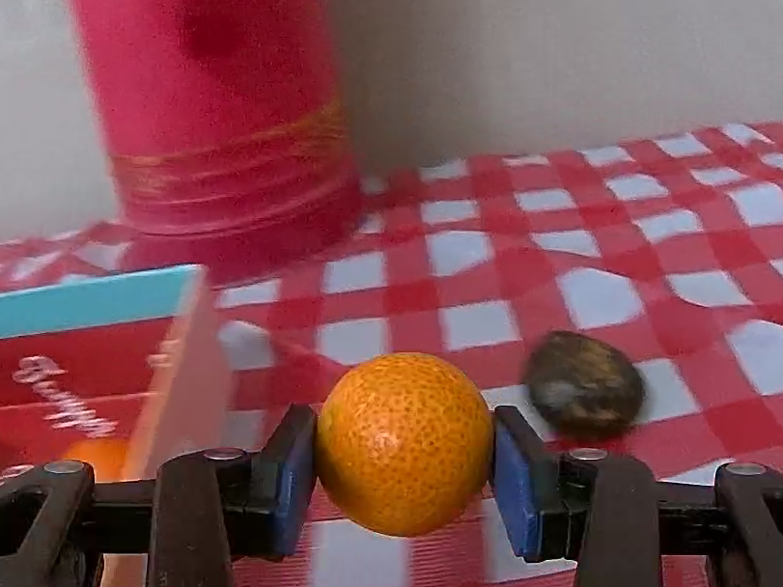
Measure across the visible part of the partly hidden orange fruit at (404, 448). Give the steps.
True size ~ 3.3 cm
Opposite edges: (404, 353), (404, 536)
Size in the image = 536 - 353 = 183 px
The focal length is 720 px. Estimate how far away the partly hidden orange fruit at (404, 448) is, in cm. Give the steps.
Distance = focal length * true size / size in the image = 720 * 3.3 / 183 = 13.0 cm
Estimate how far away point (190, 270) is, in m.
0.27
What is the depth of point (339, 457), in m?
0.12
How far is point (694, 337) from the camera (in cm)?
27.3
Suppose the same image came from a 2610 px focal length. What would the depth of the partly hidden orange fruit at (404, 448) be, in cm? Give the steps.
Distance = focal length * true size / size in the image = 2610 * 3.3 / 183 = 47.1 cm
